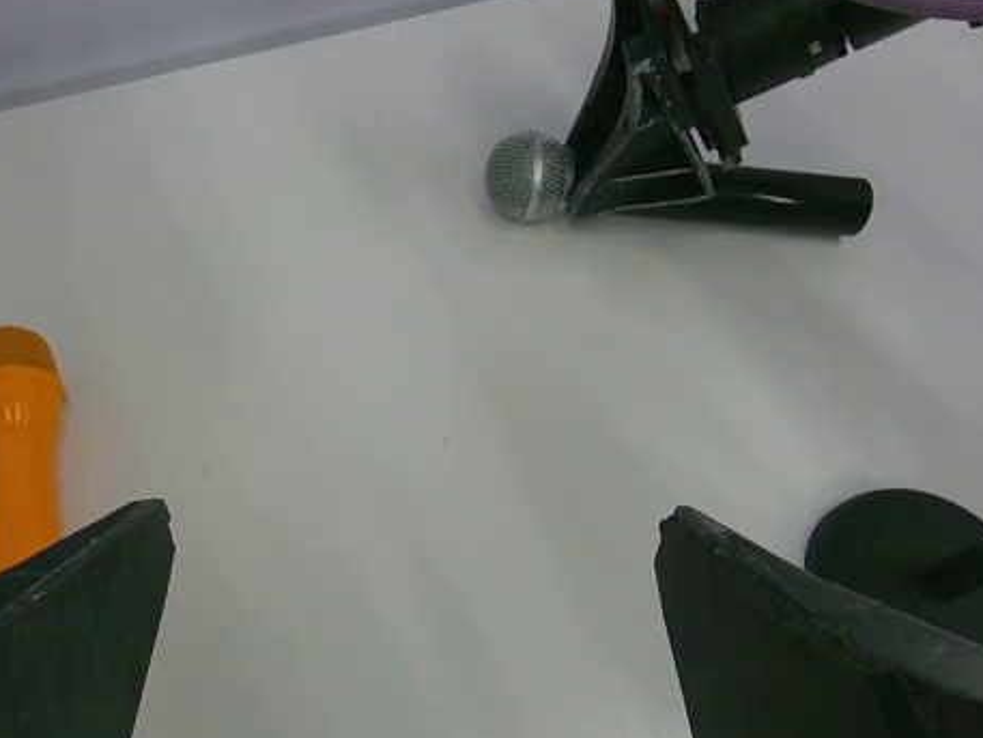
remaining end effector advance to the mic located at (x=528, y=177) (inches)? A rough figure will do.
13 in
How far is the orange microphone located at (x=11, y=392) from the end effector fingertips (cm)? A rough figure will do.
29 cm
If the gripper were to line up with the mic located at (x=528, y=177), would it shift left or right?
right
